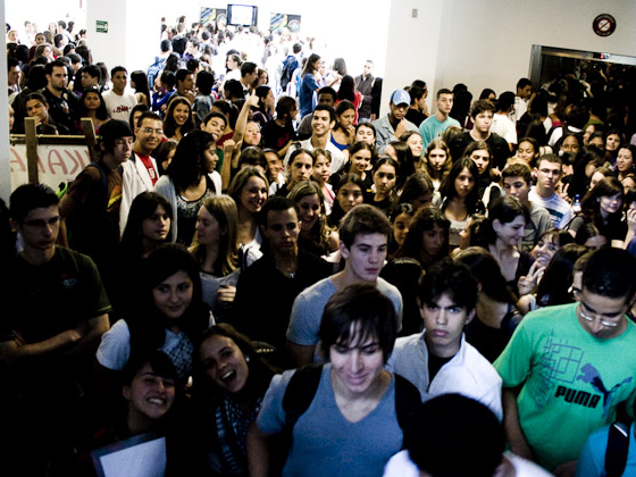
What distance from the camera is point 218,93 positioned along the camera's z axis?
13802mm

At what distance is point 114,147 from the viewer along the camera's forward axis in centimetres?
498

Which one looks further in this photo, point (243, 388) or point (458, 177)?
point (458, 177)

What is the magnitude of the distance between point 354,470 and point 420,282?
0.80 m

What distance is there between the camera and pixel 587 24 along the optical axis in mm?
12301

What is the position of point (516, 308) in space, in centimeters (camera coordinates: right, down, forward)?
(105, 37, 368)

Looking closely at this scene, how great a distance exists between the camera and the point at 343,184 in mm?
5517

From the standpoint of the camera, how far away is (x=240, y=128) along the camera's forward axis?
7.12 metres

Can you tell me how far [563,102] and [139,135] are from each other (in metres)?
6.76

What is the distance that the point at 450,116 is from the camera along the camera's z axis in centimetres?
1073

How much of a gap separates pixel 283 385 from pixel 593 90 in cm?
1176

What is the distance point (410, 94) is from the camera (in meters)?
10.1

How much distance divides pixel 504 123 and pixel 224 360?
6.94 meters

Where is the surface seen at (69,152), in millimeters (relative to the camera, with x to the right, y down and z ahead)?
(-1987, -688, 5778)

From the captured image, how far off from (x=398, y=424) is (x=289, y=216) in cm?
193

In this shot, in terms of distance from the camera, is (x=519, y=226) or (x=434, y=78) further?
(x=434, y=78)

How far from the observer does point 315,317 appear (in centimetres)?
312

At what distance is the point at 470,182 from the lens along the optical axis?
217 inches

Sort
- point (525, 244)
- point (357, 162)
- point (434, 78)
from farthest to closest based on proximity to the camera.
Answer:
point (434, 78)
point (357, 162)
point (525, 244)

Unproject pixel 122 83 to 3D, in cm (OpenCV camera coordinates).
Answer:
(-253, -201, 930)

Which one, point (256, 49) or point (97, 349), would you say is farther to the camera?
point (256, 49)

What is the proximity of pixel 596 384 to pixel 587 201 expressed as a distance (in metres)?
3.21

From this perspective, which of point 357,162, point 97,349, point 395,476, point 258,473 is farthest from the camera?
point 357,162
